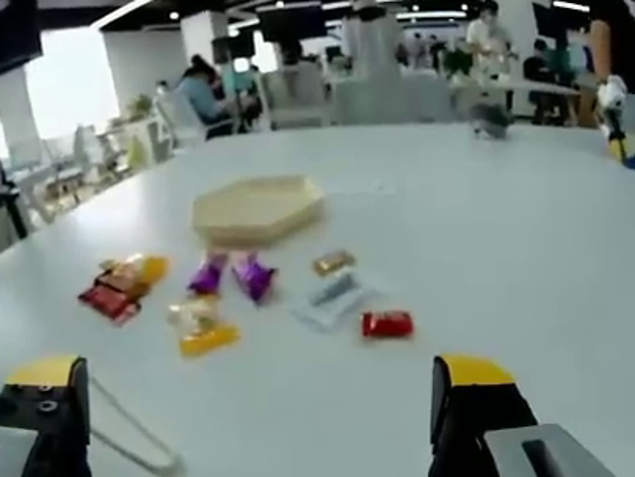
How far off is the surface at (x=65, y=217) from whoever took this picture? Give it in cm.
63.1 cm.
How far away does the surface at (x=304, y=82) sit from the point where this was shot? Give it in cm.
209.7 cm.
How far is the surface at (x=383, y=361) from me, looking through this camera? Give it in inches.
9.5 in.
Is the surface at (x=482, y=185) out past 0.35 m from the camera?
Yes.
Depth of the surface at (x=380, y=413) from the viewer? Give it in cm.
20.1 cm.
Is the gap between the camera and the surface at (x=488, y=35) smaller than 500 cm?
Yes.
